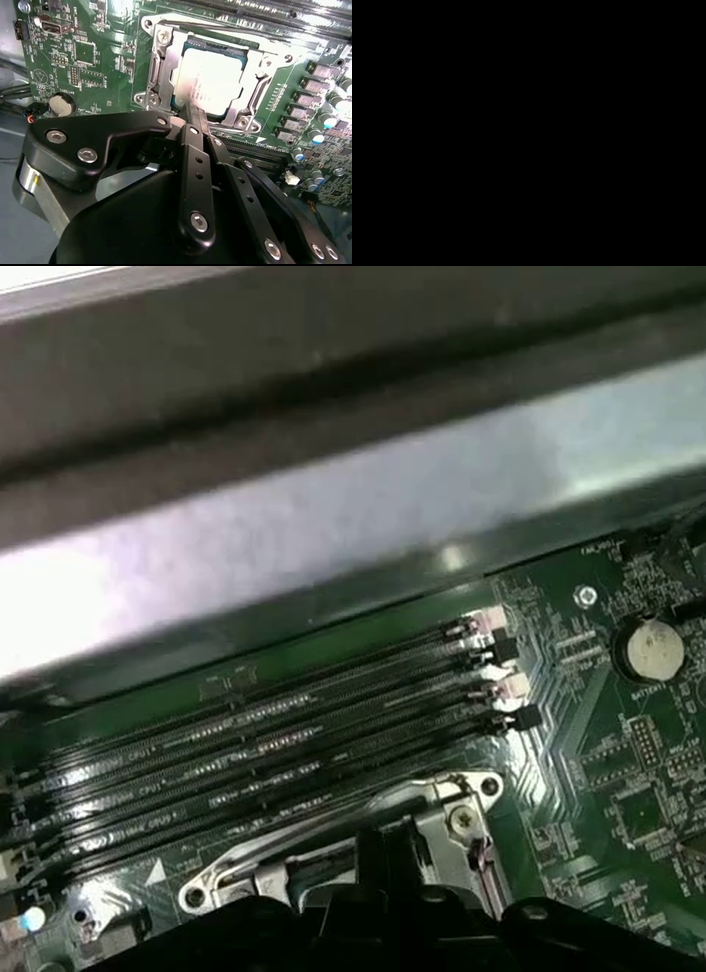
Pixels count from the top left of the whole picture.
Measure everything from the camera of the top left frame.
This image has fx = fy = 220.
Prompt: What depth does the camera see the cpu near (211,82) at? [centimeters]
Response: 15.0

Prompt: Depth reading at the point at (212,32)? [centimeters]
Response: 13.8

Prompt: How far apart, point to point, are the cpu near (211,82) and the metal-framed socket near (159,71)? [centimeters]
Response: 3.7

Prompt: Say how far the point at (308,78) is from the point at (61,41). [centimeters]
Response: 17.5

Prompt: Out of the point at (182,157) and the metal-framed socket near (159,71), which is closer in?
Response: point at (182,157)

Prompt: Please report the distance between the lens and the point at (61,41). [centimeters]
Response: 15.9

